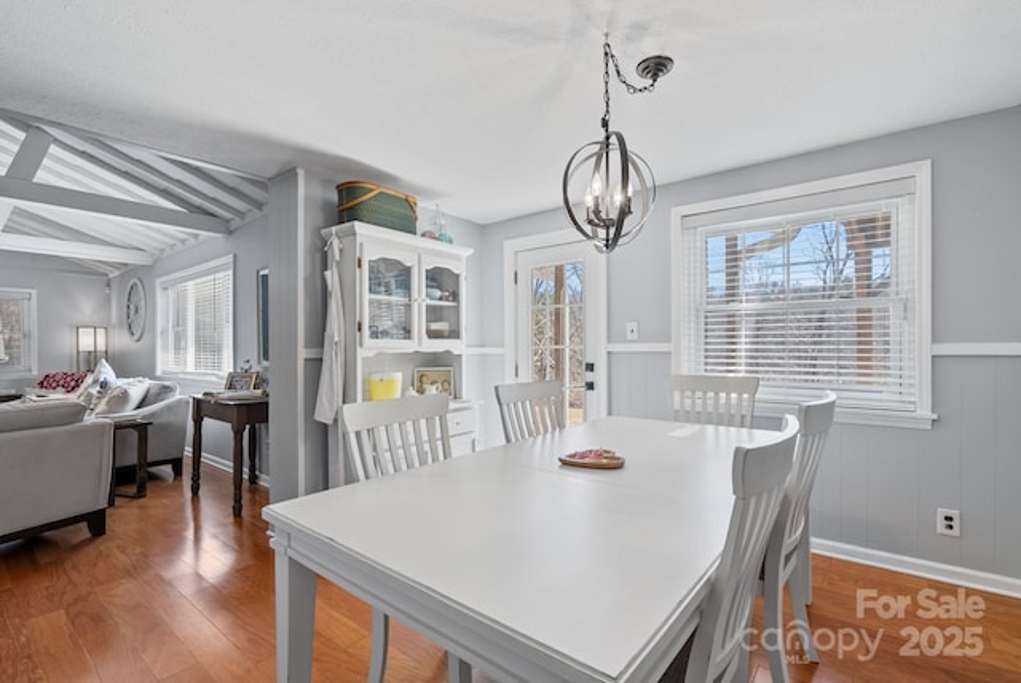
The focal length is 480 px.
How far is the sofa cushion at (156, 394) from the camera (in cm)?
455.1
